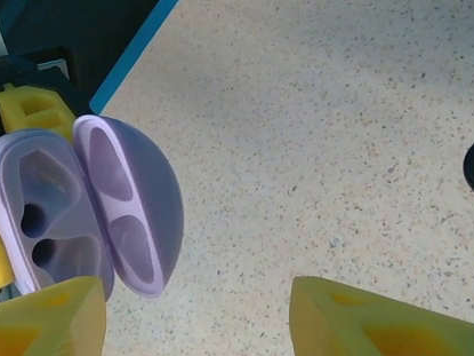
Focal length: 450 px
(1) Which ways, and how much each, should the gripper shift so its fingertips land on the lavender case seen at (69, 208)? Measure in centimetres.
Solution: Approximately 3.1 cm to the left, 0.7 cm up and 2.2 cm forward.
